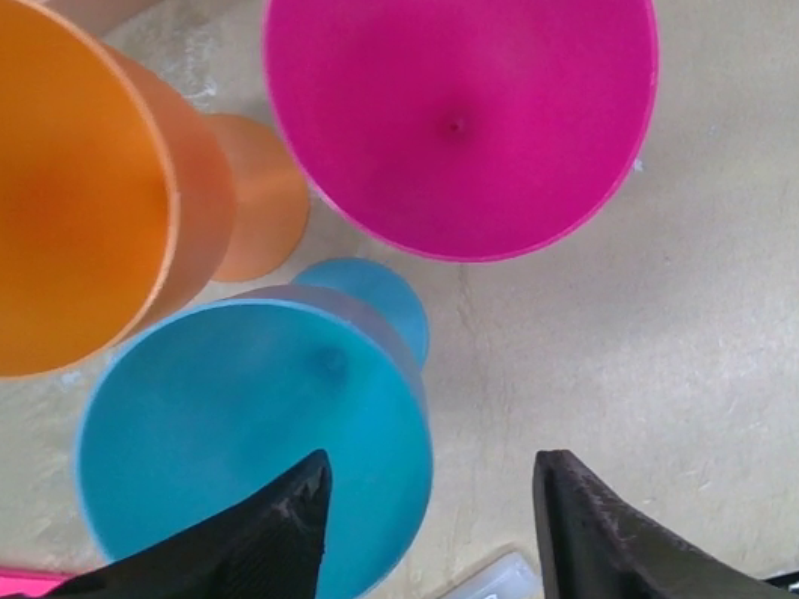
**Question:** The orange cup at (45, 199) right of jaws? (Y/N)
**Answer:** N.

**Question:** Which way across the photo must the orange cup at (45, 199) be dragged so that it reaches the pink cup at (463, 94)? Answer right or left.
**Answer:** right

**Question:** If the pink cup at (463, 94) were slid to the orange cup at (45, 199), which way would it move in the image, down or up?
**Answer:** down

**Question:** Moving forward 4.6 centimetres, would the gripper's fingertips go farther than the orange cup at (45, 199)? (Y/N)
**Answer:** N.

